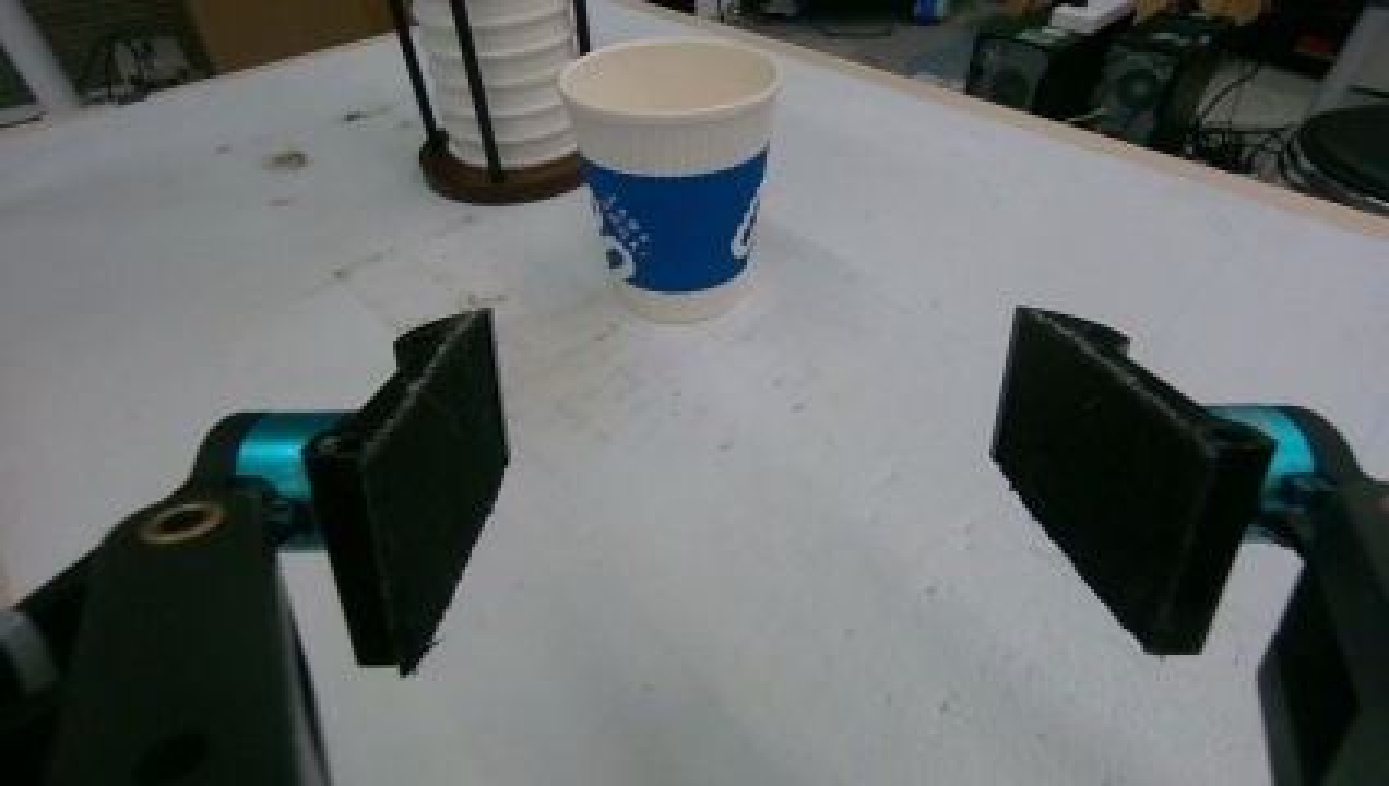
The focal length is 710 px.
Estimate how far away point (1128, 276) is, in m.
0.311
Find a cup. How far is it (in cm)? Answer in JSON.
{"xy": [686, 142], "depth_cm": 23.4}
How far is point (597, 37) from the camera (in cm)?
57.8
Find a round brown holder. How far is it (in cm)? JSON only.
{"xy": [460, 181], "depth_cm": 37.4}
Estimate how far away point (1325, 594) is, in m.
0.065
